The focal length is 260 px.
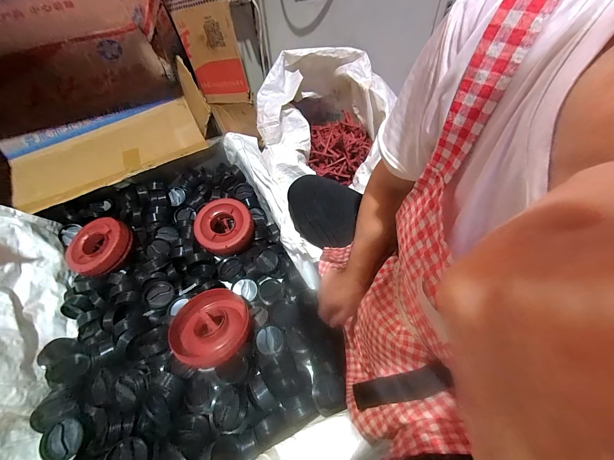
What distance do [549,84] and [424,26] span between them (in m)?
1.026

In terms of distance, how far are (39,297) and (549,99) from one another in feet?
3.059

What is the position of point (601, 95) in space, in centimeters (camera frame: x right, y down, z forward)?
(14.8, -6.8, 13.0)

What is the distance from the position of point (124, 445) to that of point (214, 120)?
0.852 m

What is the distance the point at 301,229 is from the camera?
0.548 meters

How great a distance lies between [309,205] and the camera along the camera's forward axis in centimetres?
55.0

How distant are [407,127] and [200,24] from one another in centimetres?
68.3

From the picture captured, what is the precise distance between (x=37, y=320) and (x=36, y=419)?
22.8 centimetres

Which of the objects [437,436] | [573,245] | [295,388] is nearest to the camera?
[573,245]

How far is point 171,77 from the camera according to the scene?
946mm

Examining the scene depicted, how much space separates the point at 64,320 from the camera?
62.6cm

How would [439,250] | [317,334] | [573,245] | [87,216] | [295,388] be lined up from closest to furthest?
[573,245] < [439,250] < [295,388] < [317,334] < [87,216]

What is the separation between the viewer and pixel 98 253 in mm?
666

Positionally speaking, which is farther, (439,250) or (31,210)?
(31,210)

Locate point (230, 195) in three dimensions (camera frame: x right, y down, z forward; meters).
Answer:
(-0.258, -0.117, 0.867)

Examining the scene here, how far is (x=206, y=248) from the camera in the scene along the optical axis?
0.698 meters

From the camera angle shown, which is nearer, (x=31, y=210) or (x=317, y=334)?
(x=317, y=334)

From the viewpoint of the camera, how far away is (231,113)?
0.836m

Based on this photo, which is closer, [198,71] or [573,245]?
[573,245]

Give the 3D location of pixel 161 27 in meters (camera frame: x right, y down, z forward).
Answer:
(-0.479, -0.671, 0.854)

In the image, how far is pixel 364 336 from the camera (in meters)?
0.417

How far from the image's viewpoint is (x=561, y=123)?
0.145 meters

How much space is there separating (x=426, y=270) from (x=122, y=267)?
0.773 meters
